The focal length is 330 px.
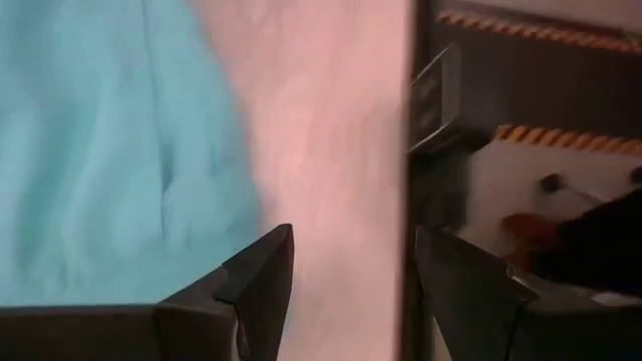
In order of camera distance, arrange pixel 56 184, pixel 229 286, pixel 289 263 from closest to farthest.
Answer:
1. pixel 229 286
2. pixel 289 263
3. pixel 56 184

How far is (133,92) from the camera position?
6.99 inches

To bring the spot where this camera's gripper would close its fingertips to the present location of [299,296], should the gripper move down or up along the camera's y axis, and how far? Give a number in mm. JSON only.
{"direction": "down", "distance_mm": 38}

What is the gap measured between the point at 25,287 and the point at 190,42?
0.149 metres

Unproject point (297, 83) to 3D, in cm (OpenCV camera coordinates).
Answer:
(-1.6, -6.1, 19.7)

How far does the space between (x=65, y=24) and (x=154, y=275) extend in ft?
0.494

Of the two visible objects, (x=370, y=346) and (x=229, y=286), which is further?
(x=370, y=346)

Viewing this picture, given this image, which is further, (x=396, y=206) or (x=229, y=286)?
(x=396, y=206)

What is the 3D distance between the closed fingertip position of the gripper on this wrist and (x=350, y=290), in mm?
68

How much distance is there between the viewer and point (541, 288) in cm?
6.3

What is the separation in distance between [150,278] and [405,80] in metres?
0.183

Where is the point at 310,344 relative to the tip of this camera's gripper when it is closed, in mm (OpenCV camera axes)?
(-17, 59, 47)

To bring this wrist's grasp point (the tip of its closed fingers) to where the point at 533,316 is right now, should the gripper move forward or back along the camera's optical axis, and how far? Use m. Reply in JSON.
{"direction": "back", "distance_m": 0.056}

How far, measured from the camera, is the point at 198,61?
190 mm

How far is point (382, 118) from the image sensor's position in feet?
0.648

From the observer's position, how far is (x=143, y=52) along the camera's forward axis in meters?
0.184

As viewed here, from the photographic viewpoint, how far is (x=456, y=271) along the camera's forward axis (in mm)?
78

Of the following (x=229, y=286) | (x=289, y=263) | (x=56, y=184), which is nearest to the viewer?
(x=229, y=286)

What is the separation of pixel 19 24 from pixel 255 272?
0.213 m

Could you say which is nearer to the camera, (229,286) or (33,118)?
(229,286)

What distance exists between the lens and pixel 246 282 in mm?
67

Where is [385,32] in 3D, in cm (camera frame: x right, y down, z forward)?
(4.1, -10.1, 21.6)

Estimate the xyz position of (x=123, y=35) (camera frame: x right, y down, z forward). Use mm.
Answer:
(-115, -85, 185)

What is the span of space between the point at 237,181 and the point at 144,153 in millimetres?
50

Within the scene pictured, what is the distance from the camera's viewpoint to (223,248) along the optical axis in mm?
165

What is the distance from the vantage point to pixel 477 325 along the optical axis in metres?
0.070
